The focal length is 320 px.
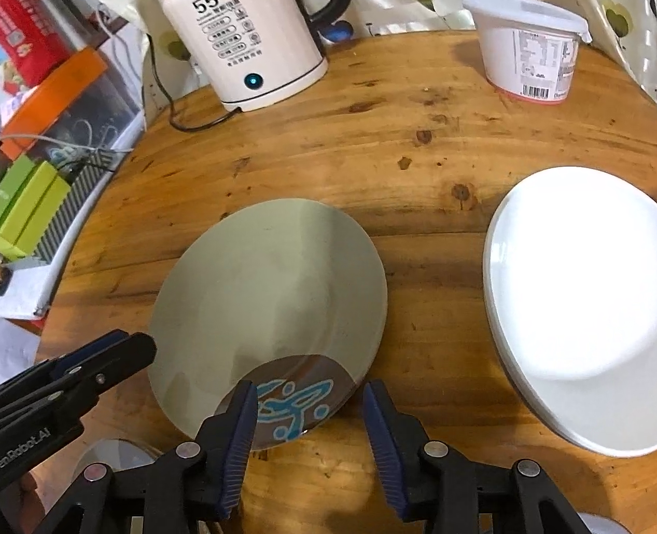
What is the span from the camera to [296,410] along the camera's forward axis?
0.13m

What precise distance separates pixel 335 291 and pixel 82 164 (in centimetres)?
54.5

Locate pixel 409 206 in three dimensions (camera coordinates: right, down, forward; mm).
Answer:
(51, -39, 194)

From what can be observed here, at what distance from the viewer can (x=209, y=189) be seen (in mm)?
270

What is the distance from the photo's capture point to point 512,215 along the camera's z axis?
3.97 inches

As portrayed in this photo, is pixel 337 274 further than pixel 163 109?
No

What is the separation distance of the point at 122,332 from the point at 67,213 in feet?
1.23

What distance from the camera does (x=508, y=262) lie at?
0.313 feet

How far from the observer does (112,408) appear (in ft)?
0.59

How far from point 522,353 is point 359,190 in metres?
0.16

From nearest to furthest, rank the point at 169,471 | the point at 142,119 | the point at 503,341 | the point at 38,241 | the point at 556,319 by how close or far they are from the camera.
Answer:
the point at 169,471 < the point at 503,341 < the point at 556,319 < the point at 38,241 < the point at 142,119

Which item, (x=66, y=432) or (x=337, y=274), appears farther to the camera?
(x=337, y=274)

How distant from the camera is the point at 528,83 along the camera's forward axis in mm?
206

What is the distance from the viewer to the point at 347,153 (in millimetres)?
238

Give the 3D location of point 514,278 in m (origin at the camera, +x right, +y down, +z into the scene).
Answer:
(0.063, 0.002, 0.094)

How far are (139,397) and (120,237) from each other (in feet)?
0.62

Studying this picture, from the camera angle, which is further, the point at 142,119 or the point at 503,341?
the point at 142,119

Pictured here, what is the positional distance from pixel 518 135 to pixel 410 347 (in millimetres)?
189

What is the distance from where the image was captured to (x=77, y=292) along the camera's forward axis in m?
0.27

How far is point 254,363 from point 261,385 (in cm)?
1.5

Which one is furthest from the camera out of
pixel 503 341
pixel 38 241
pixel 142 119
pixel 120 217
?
pixel 142 119

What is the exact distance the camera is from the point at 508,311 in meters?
0.09

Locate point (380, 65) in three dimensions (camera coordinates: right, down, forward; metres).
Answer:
(0.063, -0.237, 0.316)
